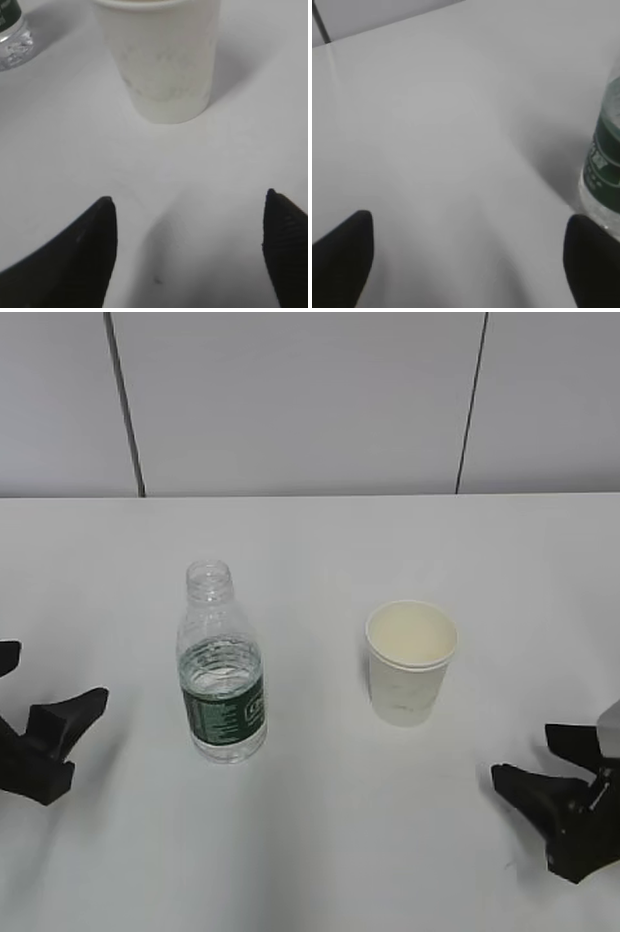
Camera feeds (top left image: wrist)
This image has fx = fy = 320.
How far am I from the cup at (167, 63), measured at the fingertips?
Roughly 78 millimetres.
